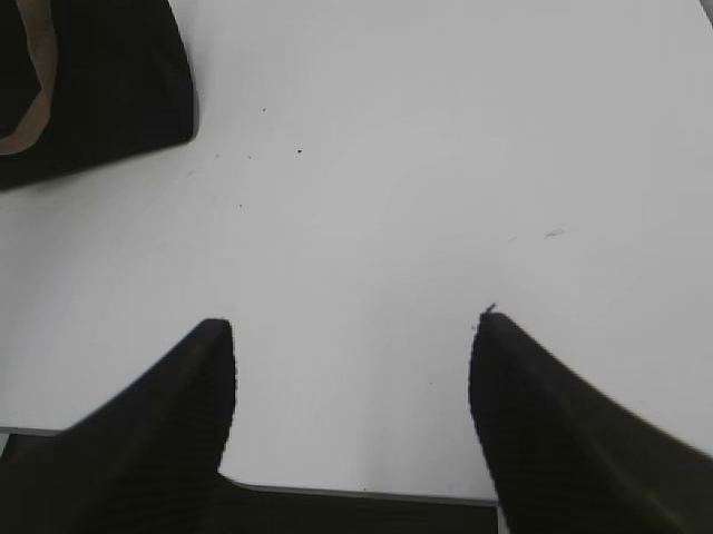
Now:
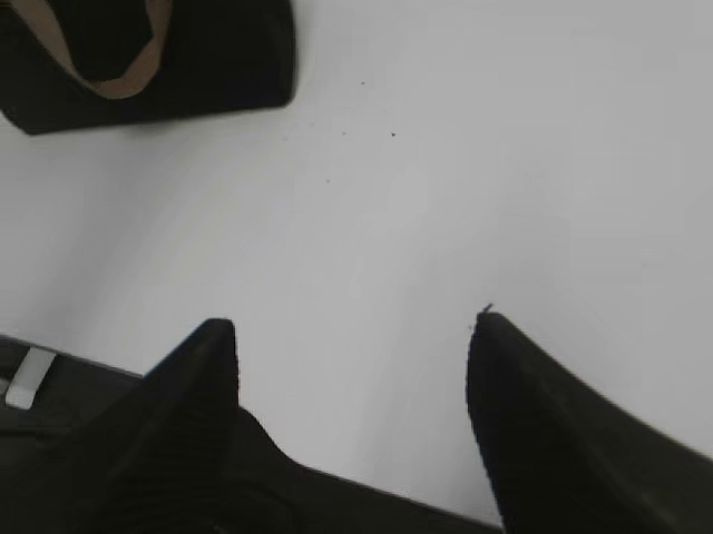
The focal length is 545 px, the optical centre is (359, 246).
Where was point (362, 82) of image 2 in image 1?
[264, 111]
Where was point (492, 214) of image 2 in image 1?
[407, 209]
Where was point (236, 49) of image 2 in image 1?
[130, 91]
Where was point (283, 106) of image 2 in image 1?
[186, 143]
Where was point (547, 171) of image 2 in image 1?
[452, 164]
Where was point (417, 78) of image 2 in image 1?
[316, 100]
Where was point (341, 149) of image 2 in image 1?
[250, 174]
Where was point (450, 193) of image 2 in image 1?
[364, 196]
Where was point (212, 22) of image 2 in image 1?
[100, 67]
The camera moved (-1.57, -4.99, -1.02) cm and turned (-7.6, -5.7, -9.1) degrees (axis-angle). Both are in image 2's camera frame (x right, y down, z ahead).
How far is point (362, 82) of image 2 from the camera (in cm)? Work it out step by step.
Same point in image 1: (264, 111)
Lens distortion: small
Corrected for the turn = (264, 111) rotated by (7.6, 5.7, 9.1) degrees = (345, 24)
Disparity in y = 24 - 82 = -58 px
Pixels from centre = 24 - 246 = -222 px
Depth = (focal length * move down - pixels from centre * move ahead) / disparity = (545 * (-4.99) - (-222) * (-1.02)) / (-58) = (-2719.55 - 226.44) / (-58) = -2945.99 / (-58) = 50.8 cm
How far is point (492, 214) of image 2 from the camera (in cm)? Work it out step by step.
Same point in image 1: (407, 209)
Lens distortion: small
Corrected for the turn = (407, 209) rotated by (7.6, 5.7, 9.1) degrees = (475, 147)
Disparity in y = 147 - 214 = -67 px
Pixels from centre = 147 - 246 = -99 px
Depth = (focal length * move down - pixels from centre * move ahead) / disparity = (545 * (-4.99) - (-99) * (-1.02)) / (-67) = (-2719.55 - 100.98) / (-67) = -2820.53 / (-67) = 42.1 cm
